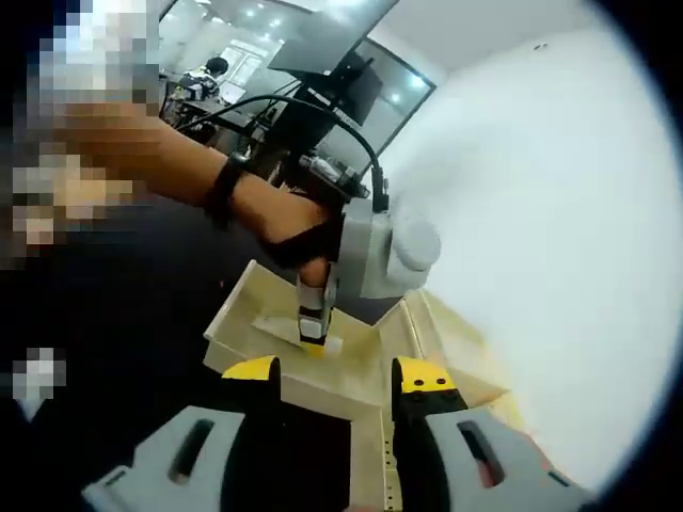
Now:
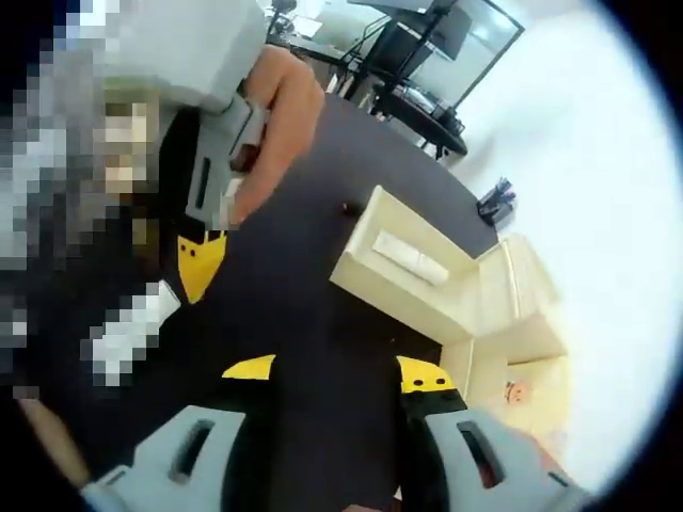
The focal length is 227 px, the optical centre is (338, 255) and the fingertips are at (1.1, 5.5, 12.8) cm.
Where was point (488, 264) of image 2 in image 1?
[388, 326]
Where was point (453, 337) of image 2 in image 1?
[357, 411]
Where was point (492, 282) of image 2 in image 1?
[395, 344]
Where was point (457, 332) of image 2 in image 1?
[359, 406]
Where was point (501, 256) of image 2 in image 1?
[400, 316]
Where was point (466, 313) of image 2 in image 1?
[370, 383]
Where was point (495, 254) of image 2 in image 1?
[394, 315]
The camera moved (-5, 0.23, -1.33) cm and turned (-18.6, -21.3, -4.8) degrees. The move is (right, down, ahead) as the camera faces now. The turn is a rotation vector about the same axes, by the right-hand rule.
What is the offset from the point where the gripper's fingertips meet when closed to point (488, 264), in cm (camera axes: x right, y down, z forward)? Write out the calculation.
Match in image 1: (388, 326)
Lens distortion: too large to triangulate
Depth by eye ≈ 27.6 cm
Right of the camera ≈ 21.6 cm
Down from the camera ≈ 1.2 cm
From the fingertips = (right, down, depth) - fingertips = (21.6, 1.2, 27.6) - (1.1, 5.5, 12.8) = (20.5, -4.3, 14.8) cm
If I closed now, would that point be between the fingertips? no
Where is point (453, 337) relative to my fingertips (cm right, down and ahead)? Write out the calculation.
Match in image 1: (357, 411)
Lens distortion: too large to triangulate
Depth by eye ≈ 24.3 cm
Right of the camera ≈ 14.2 cm
Down from the camera ≈ 10.2 cm
From the fingertips = (right, down, depth) - fingertips = (14.2, 10.2, 24.3) - (1.1, 5.5, 12.8) = (13.1, 4.7, 11.5) cm
If I closed now, would that point be between the fingertips? no
